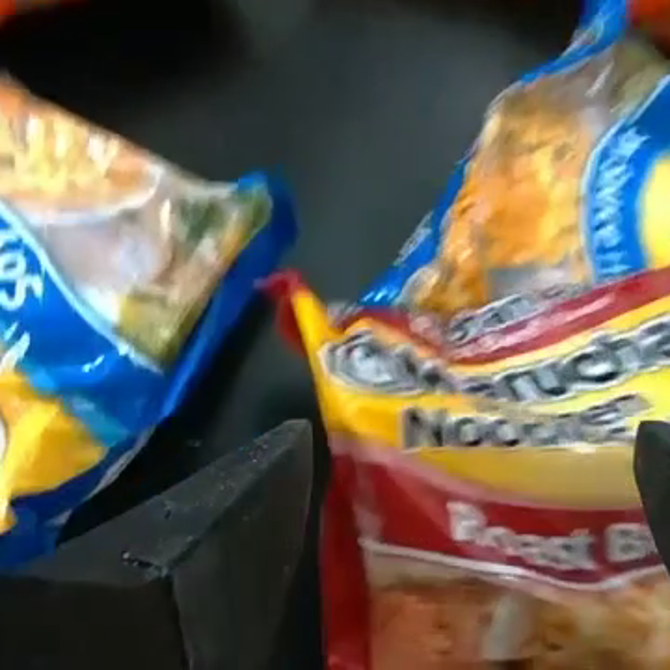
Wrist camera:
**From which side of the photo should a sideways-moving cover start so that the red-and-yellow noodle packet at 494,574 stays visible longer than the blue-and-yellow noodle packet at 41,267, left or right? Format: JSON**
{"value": "left"}

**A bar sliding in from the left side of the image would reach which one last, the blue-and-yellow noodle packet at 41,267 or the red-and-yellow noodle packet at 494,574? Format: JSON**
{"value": "the red-and-yellow noodle packet"}

